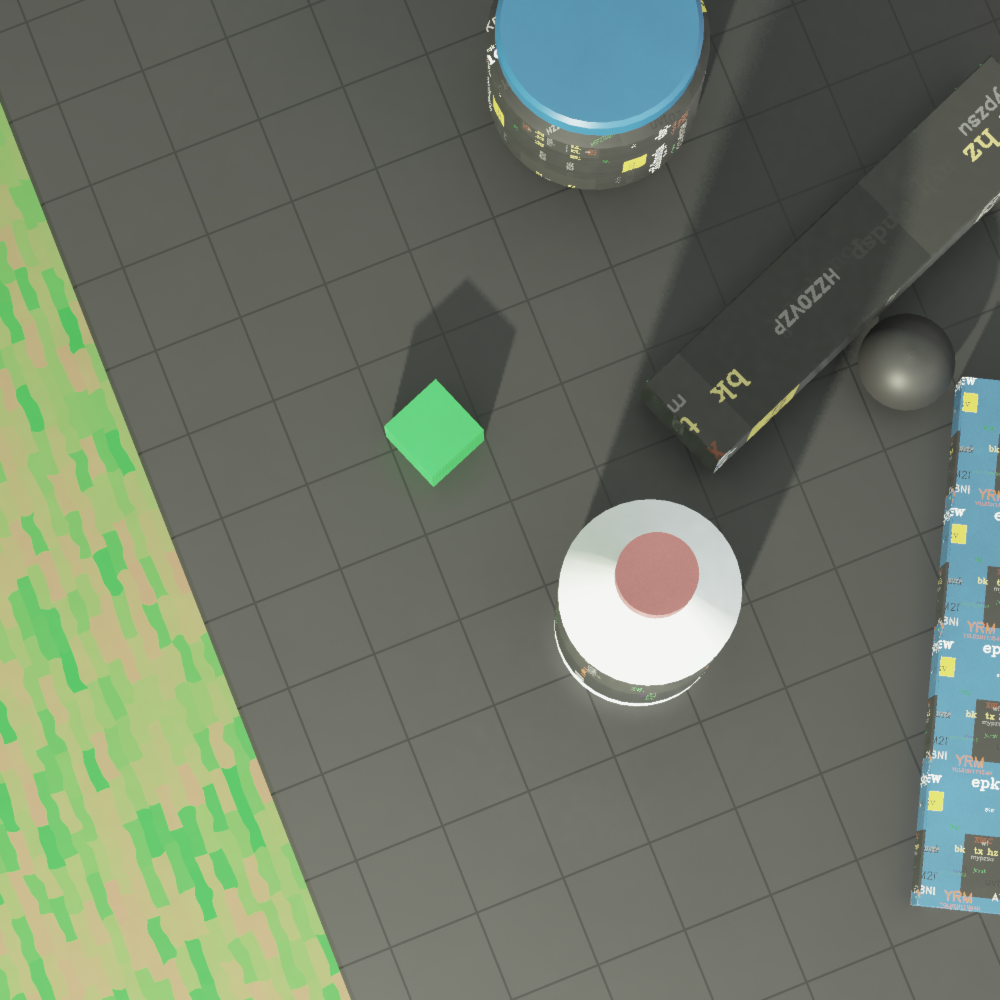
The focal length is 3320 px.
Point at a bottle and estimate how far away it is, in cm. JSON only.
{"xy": [645, 601], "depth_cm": 118.5}
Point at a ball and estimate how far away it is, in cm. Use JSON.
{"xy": [906, 361], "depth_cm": 134.6}
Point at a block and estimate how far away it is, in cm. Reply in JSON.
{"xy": [434, 432], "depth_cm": 135.3}
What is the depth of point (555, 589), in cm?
137.3
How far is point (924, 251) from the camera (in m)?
1.35
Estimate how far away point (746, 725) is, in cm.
136.6
